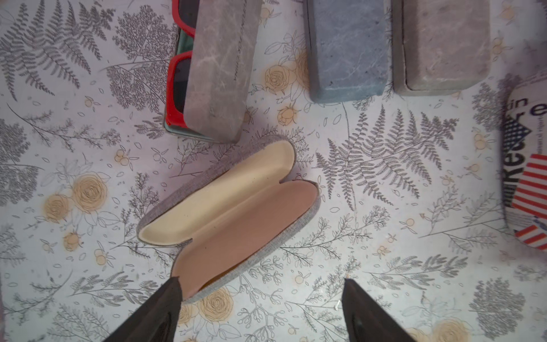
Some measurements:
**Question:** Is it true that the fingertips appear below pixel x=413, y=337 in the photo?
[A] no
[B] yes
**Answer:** A

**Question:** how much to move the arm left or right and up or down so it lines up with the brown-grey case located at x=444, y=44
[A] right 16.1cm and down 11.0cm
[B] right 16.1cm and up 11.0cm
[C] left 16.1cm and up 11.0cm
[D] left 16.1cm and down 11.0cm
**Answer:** B

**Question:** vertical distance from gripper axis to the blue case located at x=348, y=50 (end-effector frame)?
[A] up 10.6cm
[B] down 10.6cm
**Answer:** A

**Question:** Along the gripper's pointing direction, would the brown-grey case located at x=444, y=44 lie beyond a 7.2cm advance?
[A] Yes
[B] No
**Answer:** A

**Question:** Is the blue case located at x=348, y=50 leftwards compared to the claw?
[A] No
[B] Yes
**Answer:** A

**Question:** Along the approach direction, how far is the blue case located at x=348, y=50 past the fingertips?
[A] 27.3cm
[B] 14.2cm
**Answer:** B

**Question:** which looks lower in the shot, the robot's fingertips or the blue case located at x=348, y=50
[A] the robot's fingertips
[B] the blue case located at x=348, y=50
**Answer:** A

